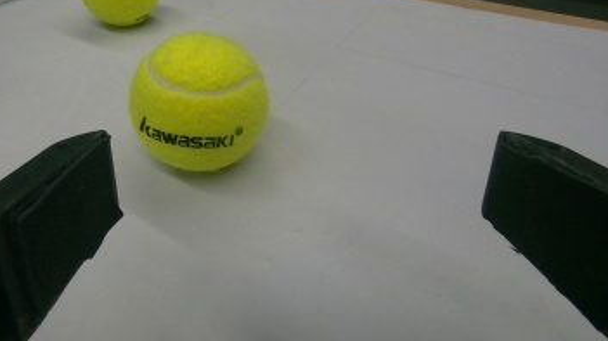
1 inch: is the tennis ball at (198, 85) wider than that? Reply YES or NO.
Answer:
YES
